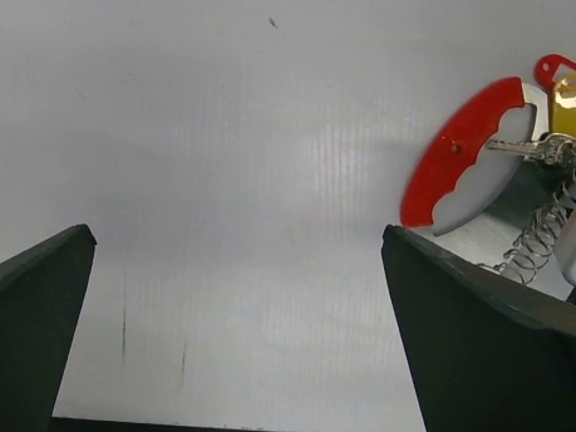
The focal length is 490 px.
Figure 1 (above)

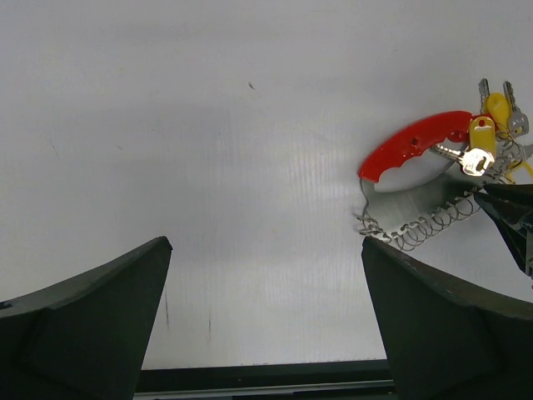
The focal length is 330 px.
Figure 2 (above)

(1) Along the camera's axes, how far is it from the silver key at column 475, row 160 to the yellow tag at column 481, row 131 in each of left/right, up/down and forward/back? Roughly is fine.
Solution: Right: 0 centimeters, up: 3 centimeters, back: 0 centimeters.
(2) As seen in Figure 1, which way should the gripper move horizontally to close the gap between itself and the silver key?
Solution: Right.
